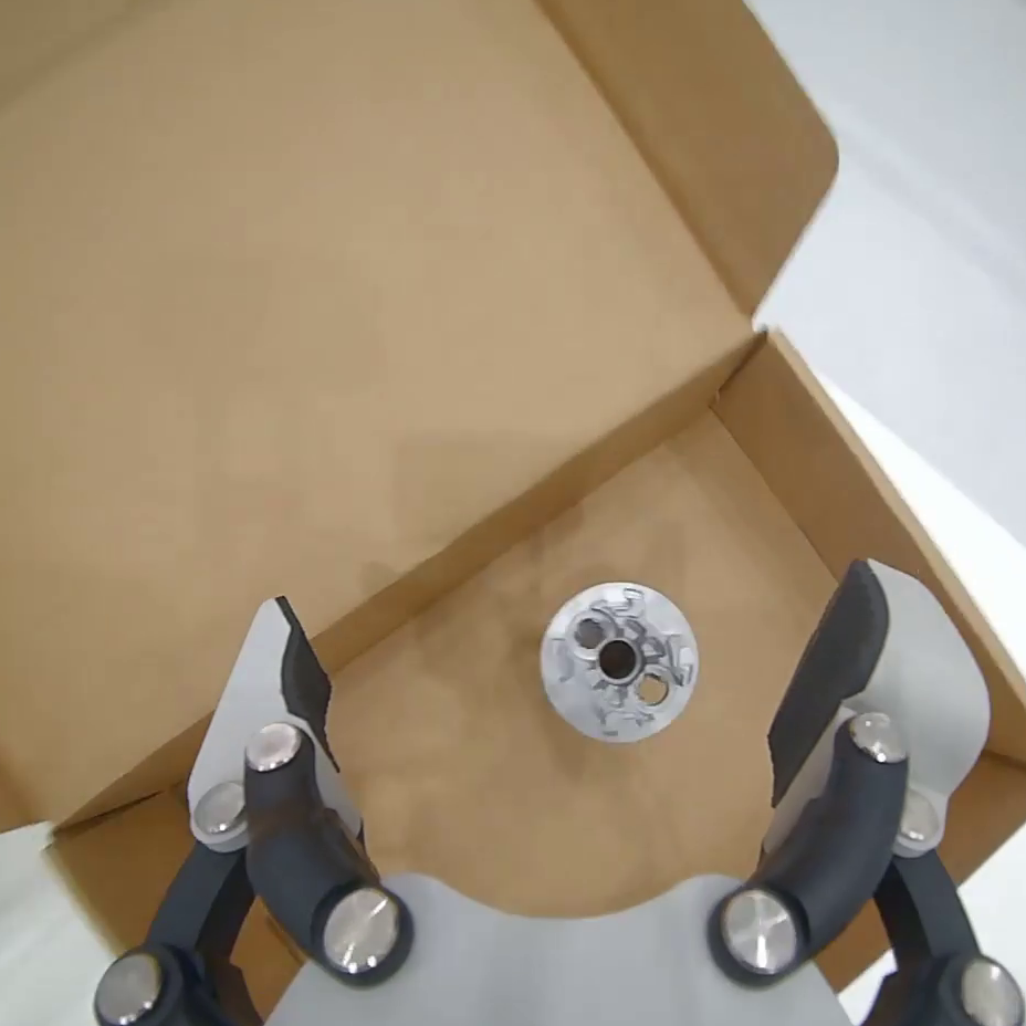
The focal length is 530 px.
Operator: Set the gripper width for the round metal flange at (617, 650): how wide is it?
Robot: 6.0 centimetres
Operator: Depth reading at the round metal flange at (617, 650)?
Robot: 20.5 centimetres
Operator: Let me check the distance from the round metal flange at (617, 650) to the box at (352, 289).
Robot: 15.9 centimetres
